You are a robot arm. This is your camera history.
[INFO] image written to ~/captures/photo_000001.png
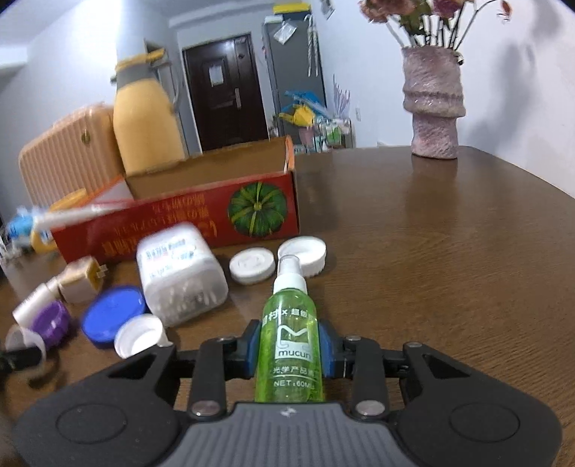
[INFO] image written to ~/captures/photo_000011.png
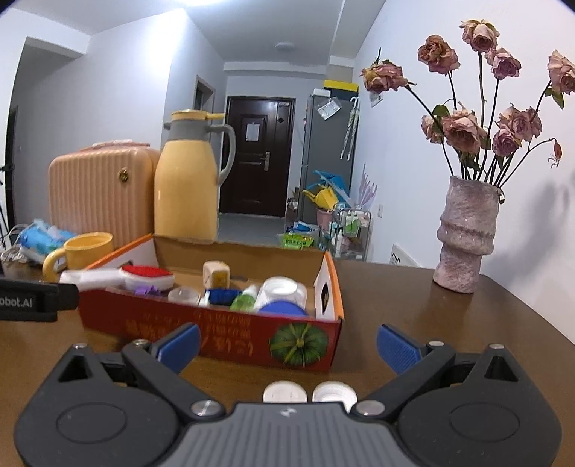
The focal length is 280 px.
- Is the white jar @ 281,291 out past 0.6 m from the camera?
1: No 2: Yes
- 1
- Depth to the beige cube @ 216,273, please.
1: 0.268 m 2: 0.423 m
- 2
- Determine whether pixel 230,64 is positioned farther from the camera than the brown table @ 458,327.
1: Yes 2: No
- 1
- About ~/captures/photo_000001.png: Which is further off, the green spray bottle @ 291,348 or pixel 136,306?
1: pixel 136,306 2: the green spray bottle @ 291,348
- 1
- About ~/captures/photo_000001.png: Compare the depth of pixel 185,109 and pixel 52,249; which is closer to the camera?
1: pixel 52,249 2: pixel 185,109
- 1
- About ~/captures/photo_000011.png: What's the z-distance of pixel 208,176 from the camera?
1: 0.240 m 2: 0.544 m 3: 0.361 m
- 2
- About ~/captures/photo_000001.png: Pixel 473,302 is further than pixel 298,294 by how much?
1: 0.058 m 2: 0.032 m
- 2
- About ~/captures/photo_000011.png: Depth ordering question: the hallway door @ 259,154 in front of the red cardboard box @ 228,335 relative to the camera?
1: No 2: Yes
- 1
